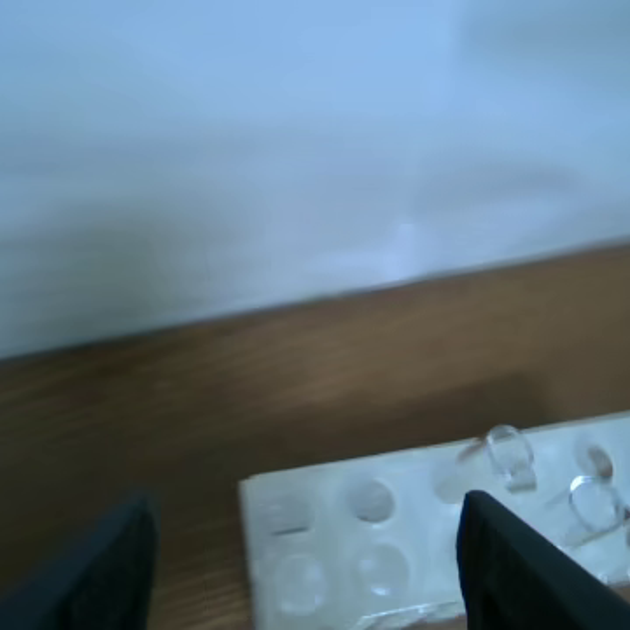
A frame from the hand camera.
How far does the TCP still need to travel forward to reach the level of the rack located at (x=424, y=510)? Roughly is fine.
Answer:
8 centimeters
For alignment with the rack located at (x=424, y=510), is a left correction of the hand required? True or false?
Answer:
false
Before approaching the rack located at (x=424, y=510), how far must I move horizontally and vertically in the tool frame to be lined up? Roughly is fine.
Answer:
4 centimeters to the right, then 8 centimeters down
